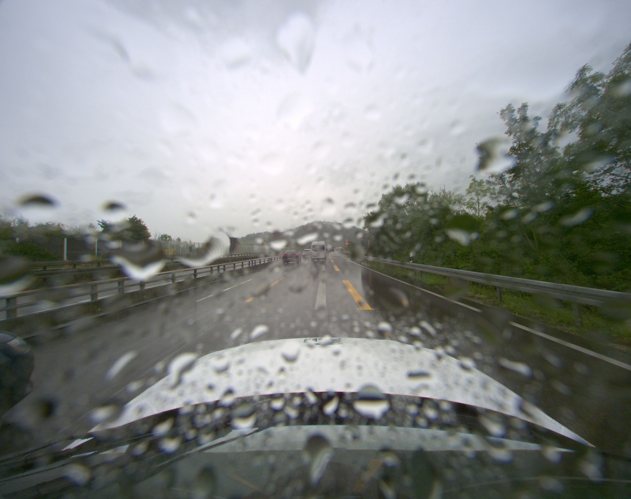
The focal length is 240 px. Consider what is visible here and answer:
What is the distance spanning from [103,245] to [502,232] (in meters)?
51.7

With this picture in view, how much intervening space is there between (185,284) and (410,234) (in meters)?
20.5

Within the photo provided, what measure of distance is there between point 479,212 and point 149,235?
60.3 metres

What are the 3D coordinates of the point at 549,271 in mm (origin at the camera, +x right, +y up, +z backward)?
(8535, -857, -8763)

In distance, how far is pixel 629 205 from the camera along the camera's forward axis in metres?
7.67

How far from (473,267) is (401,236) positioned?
1357 cm

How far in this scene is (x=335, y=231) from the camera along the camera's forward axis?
178ft

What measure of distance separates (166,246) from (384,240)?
46138 millimetres

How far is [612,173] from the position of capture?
24.6ft

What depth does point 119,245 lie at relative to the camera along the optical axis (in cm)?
4109

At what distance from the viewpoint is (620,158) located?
7.18 metres

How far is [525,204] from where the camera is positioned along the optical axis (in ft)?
32.2

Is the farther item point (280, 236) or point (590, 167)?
point (280, 236)

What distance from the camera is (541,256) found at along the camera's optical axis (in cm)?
876

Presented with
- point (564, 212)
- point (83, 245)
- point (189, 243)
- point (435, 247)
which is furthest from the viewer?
point (189, 243)

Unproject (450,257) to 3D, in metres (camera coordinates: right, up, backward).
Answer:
(8.72, -0.63, -15.73)

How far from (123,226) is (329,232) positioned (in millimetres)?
42207

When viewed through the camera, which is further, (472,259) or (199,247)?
(199,247)

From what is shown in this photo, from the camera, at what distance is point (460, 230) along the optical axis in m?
15.0

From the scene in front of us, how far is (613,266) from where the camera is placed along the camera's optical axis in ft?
25.1

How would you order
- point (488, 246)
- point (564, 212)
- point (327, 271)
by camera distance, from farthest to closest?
point (327, 271)
point (488, 246)
point (564, 212)

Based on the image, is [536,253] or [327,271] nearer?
[536,253]

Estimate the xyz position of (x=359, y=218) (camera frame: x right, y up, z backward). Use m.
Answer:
(8.98, 6.51, -53.28)
